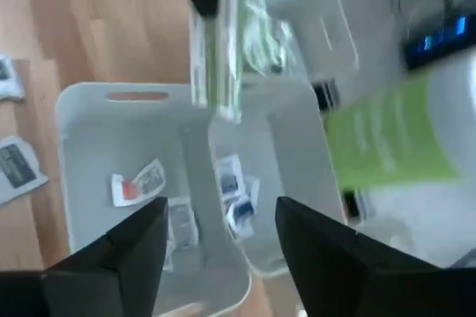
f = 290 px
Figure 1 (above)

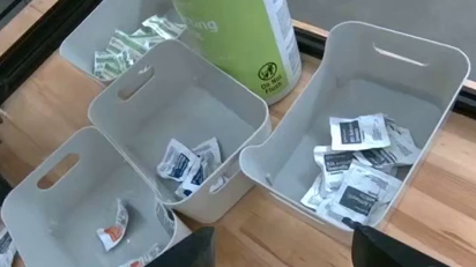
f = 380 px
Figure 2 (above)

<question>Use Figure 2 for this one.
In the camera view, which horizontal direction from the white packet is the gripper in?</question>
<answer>left</answer>
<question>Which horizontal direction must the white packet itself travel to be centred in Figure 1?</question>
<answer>right</answer>
